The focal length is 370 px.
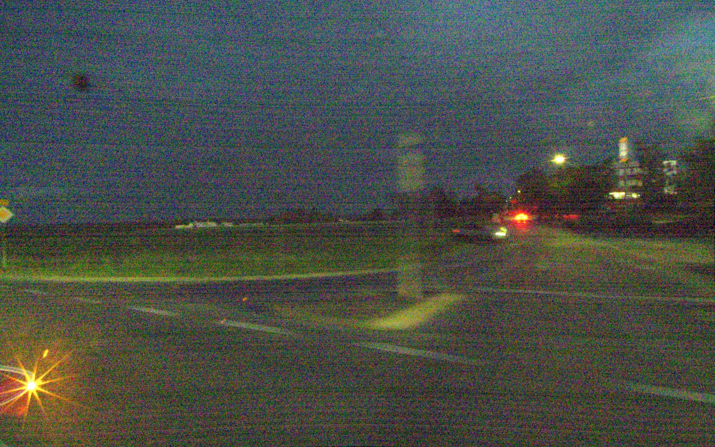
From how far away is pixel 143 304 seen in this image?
8.48 metres

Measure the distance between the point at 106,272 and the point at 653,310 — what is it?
17.0 m

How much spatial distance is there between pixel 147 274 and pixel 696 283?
17.5 m

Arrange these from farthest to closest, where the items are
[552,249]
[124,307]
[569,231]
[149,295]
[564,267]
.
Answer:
[569,231], [552,249], [564,267], [149,295], [124,307]

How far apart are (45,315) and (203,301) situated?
9.59 ft

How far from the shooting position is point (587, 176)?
43.2 meters

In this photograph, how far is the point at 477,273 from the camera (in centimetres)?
1375

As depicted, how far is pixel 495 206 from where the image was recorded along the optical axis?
7326 cm

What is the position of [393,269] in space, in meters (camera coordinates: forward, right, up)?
(16.43, 1.58, -1.68)

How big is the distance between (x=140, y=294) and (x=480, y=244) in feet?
89.1

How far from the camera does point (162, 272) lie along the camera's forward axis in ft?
45.7

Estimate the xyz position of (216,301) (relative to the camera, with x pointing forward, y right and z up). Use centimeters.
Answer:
(869, -335, -163)

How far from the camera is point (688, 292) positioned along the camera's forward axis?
29.1ft

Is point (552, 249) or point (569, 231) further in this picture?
point (569, 231)

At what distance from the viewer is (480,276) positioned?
43.2 feet

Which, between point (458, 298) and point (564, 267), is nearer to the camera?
point (458, 298)

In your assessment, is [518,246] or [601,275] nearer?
[601,275]

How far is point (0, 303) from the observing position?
28.0 feet

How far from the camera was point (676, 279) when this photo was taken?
36.0 feet

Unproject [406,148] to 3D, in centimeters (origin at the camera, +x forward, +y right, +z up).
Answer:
(828, 110, 177)

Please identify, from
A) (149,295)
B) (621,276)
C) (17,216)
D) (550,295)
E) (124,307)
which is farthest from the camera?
(17,216)

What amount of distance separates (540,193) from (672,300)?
75.7 meters

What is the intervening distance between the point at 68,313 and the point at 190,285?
13.8ft
